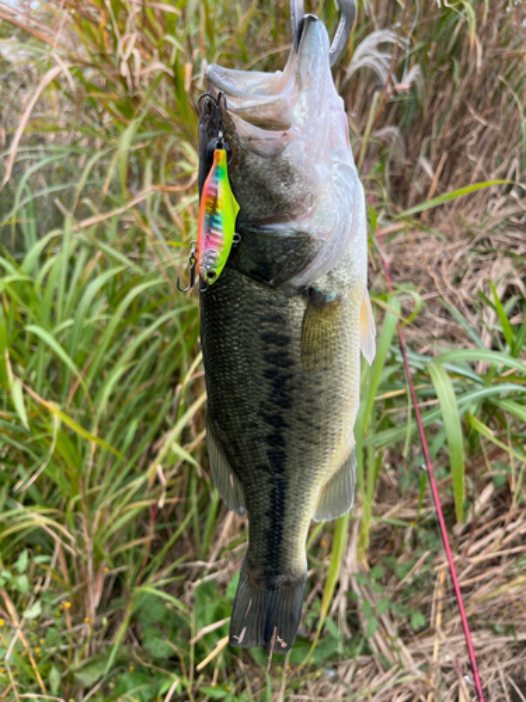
Input: In the real world, how wide is the fishing lure at <215, 211>? [inches] Reply in plain English.
Output: The physical width of the fishing lure at <215, 211> comes out to 0.8 in.
Input: How long do you think the fishing lure at <215, 211> is? [inches] Reply in plain English.
Output: The maximum extent of the fishing lure at <215, 211> is roughly 4.2 in.
Input: Tell me the distance from the camera to the green grass blade at <450, 433>. [inches] Reply in plain English.
Output: The distance between the camera and the green grass blade at <450, 433> comes out to 19.2 in.
Input: If I drew a straight line from the fishing lure at <215, 211> to the green grass blade at <450, 433>, how long would it be? [inches] Reply in plain English.
Output: The 3D distance between the fishing lure at <215, 211> and the green grass blade at <450, 433> comes to 11.9 in.
